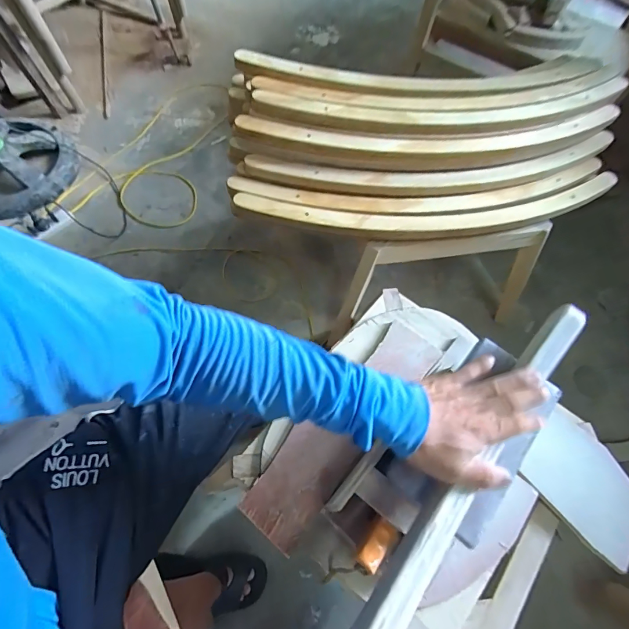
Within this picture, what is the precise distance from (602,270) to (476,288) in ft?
1.631

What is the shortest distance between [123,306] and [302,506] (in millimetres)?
416

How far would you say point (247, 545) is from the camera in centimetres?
86.3

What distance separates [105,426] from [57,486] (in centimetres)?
7.3

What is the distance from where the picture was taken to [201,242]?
1.245m

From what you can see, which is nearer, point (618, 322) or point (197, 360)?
point (197, 360)

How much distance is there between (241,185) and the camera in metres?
0.789

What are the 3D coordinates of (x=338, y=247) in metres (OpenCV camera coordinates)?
(0.076, -0.211, 1.181)

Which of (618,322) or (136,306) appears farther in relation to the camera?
(618,322)

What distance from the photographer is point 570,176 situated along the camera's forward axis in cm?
90.5

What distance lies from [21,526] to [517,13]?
2098 millimetres

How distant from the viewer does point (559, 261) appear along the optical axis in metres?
1.253

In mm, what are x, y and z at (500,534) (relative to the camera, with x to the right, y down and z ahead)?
(268, 317, 540)

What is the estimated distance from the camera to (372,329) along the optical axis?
0.696 metres

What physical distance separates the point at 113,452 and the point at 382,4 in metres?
2.807

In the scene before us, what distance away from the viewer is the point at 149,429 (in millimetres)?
444

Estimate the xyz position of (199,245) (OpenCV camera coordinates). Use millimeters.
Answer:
(-380, -228, 1241)

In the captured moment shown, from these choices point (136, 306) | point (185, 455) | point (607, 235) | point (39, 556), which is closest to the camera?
point (136, 306)

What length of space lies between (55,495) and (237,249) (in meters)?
0.939

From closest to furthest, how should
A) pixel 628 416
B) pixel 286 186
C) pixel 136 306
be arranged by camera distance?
pixel 136 306, pixel 286 186, pixel 628 416

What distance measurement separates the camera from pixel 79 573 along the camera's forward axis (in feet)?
1.244

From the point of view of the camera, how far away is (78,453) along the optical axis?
41.7 cm

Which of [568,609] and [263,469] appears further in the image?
[568,609]
